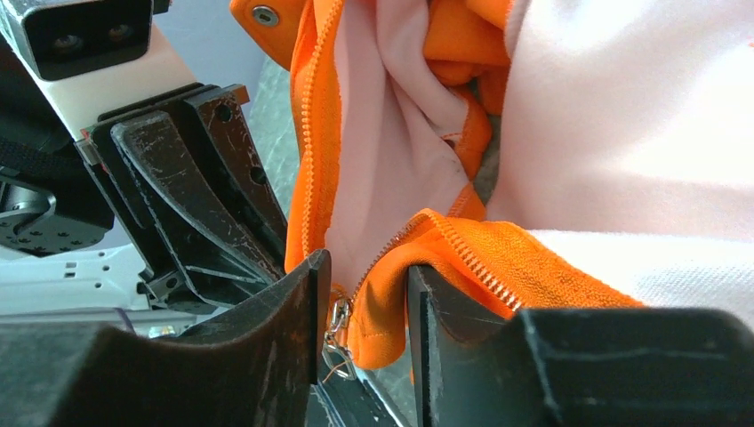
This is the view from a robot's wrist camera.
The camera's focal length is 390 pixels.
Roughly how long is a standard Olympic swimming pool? 50 metres
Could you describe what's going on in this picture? A close-up shows dark gripper fingers at the bottom edge, right by a folded piece of orange and pale cloth with stitched edges. More of the crumpled cloth spreads across the right side, and black and white mechanical equipment is visible on the left.
Is the orange hem @ (391, 329) within a radius of 0.5 inches around the gripper fingertips? Yes or no? No.
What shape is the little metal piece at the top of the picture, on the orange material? It is round, like a small ring.
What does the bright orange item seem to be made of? Soft fabric
